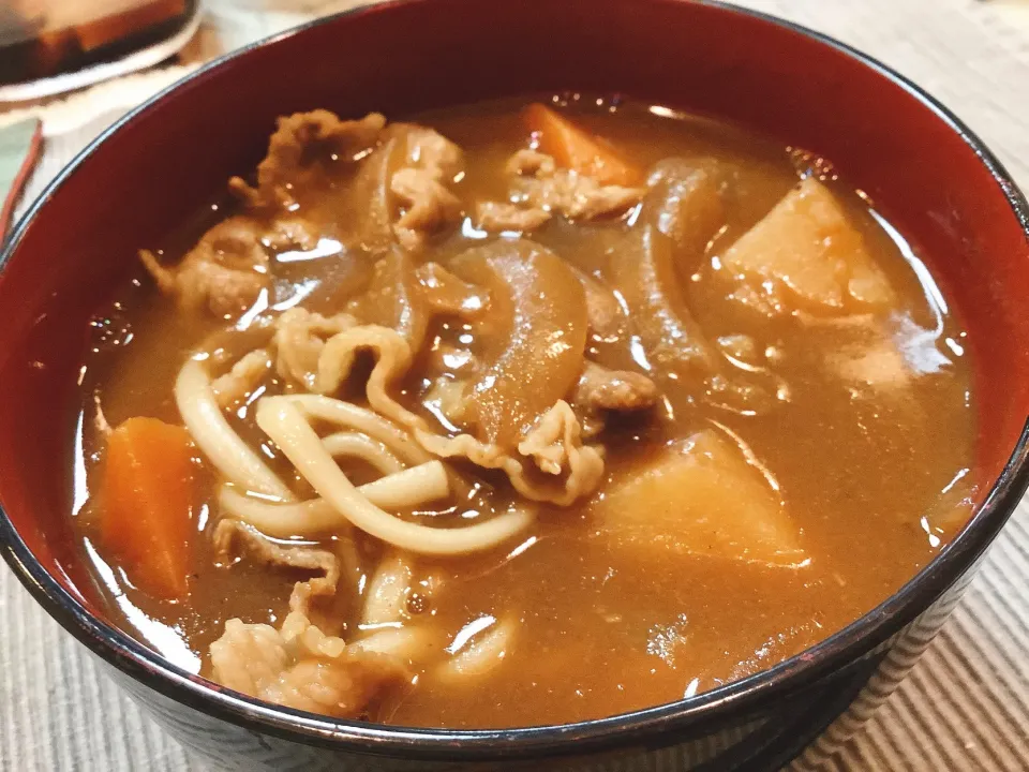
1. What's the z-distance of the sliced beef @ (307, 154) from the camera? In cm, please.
30.7 centimeters
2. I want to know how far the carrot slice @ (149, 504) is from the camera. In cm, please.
24.3 centimeters
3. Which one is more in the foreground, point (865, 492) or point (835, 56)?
Point (865, 492)
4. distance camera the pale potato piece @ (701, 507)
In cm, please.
24.1 centimeters
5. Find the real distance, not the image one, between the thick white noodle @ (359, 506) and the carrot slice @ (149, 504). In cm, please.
3.5 centimeters
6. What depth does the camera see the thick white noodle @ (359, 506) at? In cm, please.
24.2 centimeters
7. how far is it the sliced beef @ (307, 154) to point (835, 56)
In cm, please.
11.0 centimeters
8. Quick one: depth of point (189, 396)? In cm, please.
26.0 centimeters
